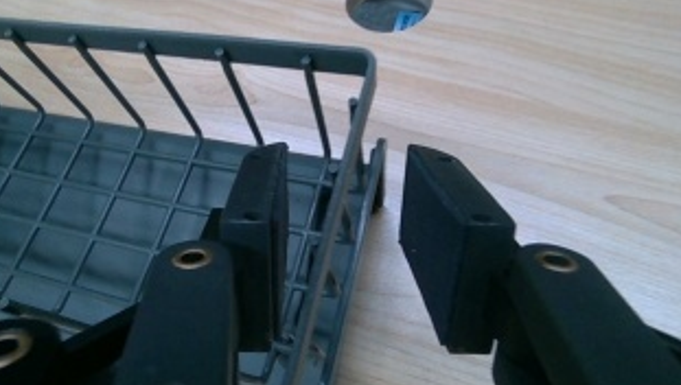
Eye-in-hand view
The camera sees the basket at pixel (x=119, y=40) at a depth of 6.0 inches.
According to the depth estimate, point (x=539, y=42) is 9.9 inches from the camera.
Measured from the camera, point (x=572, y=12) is 10.1 inches away.
